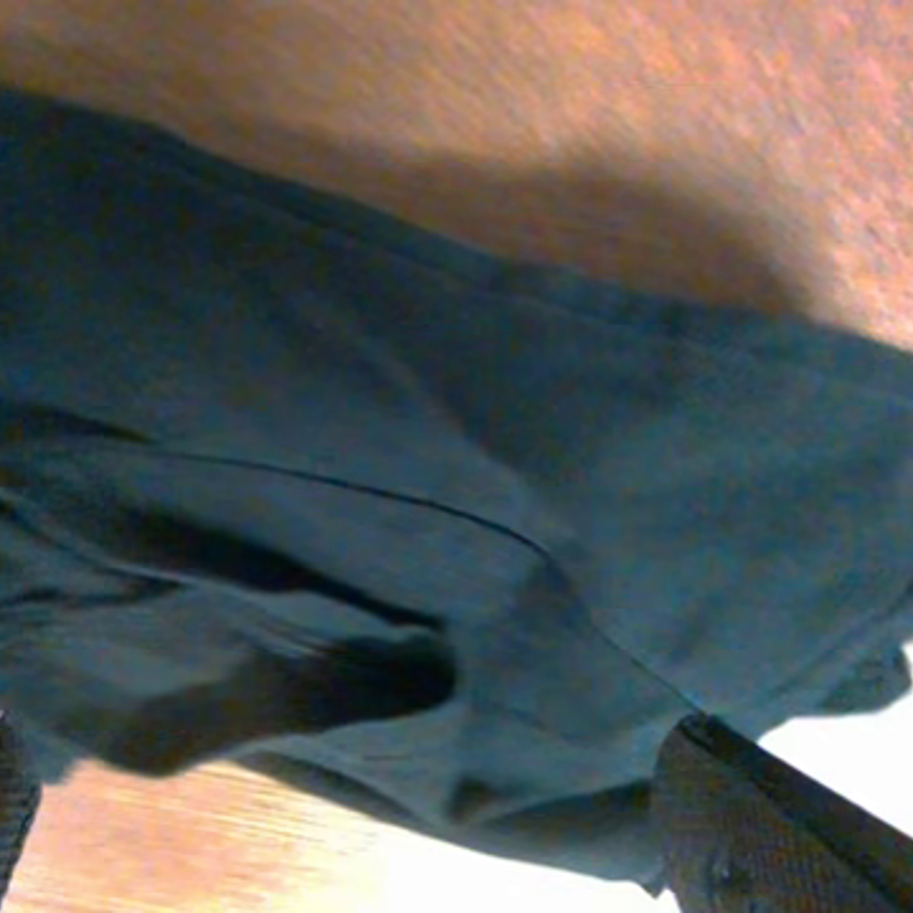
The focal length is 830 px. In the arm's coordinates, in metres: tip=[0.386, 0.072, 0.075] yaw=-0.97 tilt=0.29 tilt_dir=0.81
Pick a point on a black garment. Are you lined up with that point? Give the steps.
Black garment: pixel (57, 429)
Going straight down, the gripper lands at: (365, 564)
Gap right in the picture ≈ -0.066 m
Gap up in the picture ≈ 0.028 m
Picture right, in the arm's axes = (cos(yaw), sin(yaw)) = (cos(-0.97), sin(-0.97)) = (0.565, -0.825)
Picture up, in the arm's axes = (-sin(yaw), cos(yaw)) = (0.825, 0.565)
Move = gap right * picture right + gap up * picture up = -0.066 * (0.565, -0.825) + 0.028 * (0.825, 0.565) = (-0.014, 0.070) m
Goal = tip + move = (0.386, 0.072) + (-0.014, 0.070) = (0.372, 0.142) m
Distance to move = sqrt((-0.014)^2 + 0.070^2) = 0.071 m
Lined up (within 0.02 m)? 0.071 >= 0.02, so no
